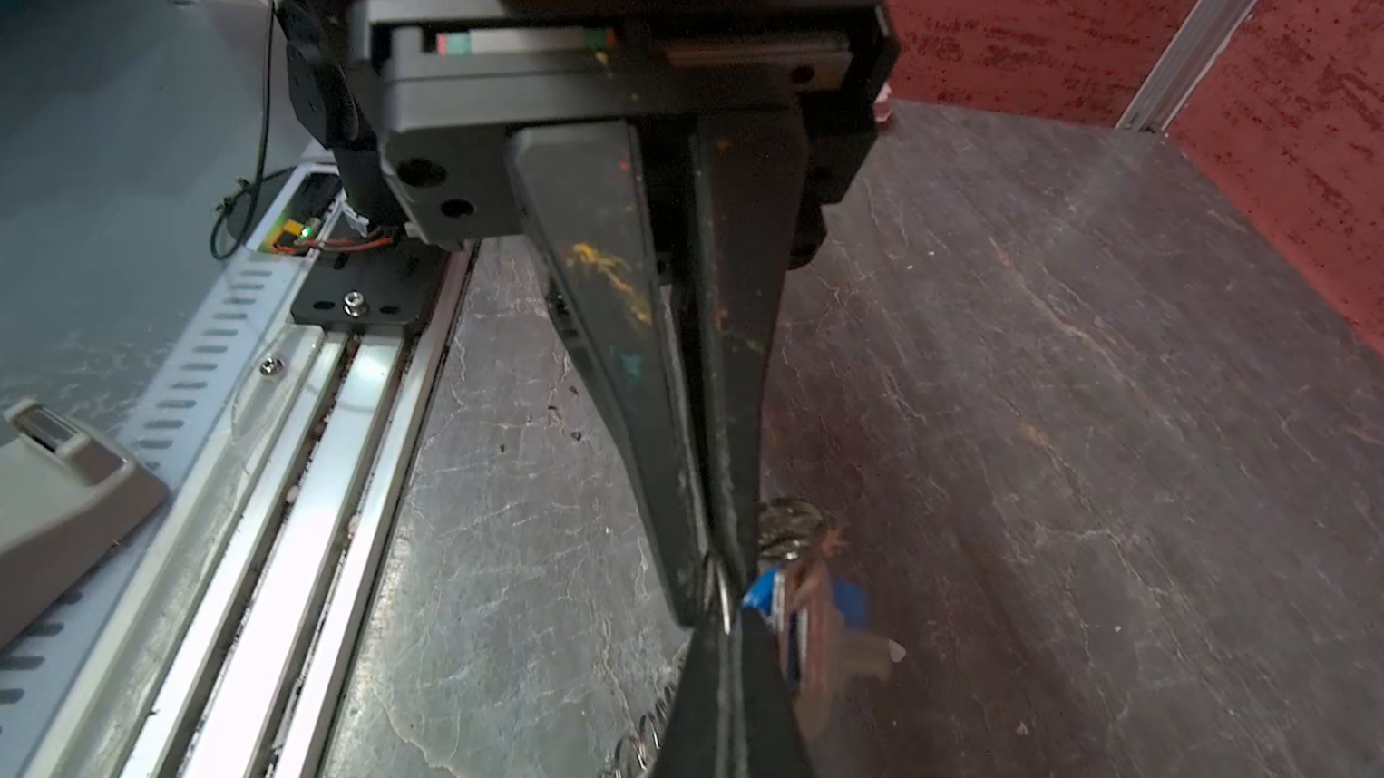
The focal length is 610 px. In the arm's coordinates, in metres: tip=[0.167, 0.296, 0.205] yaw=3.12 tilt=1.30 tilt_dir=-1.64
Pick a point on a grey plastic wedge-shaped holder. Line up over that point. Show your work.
Grey plastic wedge-shaped holder: at (24, 550)
Spot straight below the gripper: below the image
Error right in the image ~ -0.235 m
Error up in the image ~ 0.072 m
Image right, in the arm's axes = (cos(yaw), sin(yaw)) = (cos(3.12), sin(3.12)) = (-1.000, 0.022)
Image up, in the arm's axes = (-sin(yaw), cos(yaw)) = (-0.022, -1.000)
Move = error right * image right + error up * image up = -0.235 * (-1.000, 0.022) + 0.072 * (-0.022, -1.000) = (0.233, -0.077) m
Target = tip + move = (0.167, 0.296) + (0.233, -0.077) = (0.400, 0.219) m
Length of the move = sqrt(0.233**2 + (-0.077)**2) = 0.245 m
Already lined up (within 0.02 m)? 0.245 >= 0.02, so no
